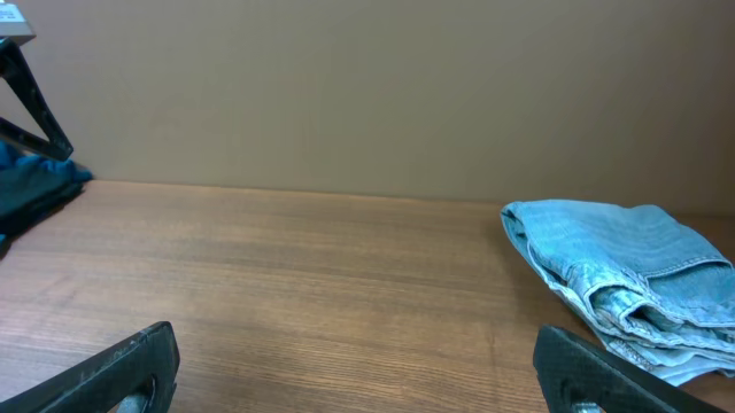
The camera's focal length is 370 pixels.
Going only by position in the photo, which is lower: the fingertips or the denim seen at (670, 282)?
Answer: The fingertips.
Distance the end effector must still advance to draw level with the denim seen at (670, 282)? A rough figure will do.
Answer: Approximately 0.23 meters.
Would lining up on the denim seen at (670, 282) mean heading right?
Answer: Yes
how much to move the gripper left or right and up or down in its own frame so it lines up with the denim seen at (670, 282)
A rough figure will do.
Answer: 0.30 meters right, 0.15 meters down.
